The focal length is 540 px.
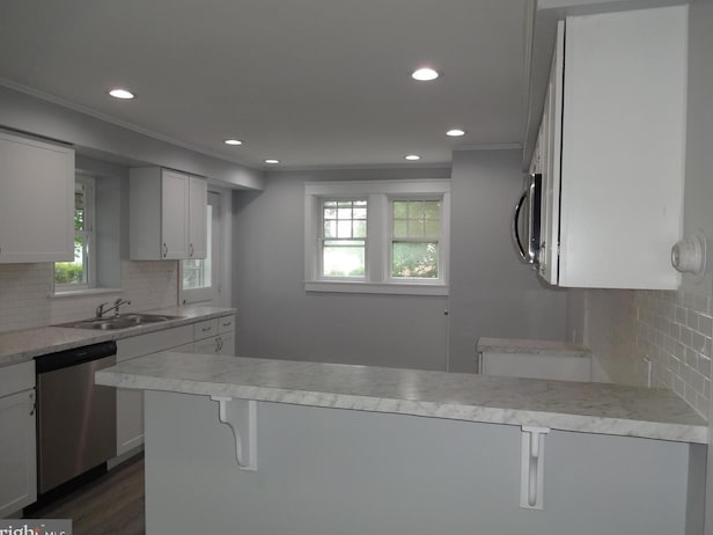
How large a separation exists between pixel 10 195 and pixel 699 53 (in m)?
3.20

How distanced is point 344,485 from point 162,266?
3.71 m

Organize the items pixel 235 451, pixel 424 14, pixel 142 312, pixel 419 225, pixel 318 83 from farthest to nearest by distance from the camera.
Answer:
pixel 419 225
pixel 142 312
pixel 318 83
pixel 424 14
pixel 235 451

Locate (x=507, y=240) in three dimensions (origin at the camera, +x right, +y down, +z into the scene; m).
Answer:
(1.28, -0.23, 4.60)

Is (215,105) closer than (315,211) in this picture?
Yes

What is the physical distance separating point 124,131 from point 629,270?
3.54 m

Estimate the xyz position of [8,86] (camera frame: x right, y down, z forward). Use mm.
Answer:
(-1883, -980, 2926)

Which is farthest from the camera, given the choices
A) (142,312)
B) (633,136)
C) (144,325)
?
(142,312)

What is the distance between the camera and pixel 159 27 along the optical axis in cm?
220

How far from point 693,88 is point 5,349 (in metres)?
3.17

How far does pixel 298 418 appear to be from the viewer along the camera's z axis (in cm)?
169

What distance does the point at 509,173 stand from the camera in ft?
15.0

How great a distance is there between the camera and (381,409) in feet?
4.48

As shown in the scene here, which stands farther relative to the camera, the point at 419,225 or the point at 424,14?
the point at 419,225

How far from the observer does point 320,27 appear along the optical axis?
220cm

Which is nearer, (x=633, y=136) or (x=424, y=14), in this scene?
(x=633, y=136)

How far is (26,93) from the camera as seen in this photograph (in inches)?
120

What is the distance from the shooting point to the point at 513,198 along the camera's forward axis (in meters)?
4.58

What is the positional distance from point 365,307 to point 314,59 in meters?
3.54

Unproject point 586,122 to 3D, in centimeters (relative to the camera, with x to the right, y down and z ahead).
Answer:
(58, -37, 138)

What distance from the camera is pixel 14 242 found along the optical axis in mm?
3006

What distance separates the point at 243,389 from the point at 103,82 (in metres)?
2.22

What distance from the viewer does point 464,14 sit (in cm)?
208
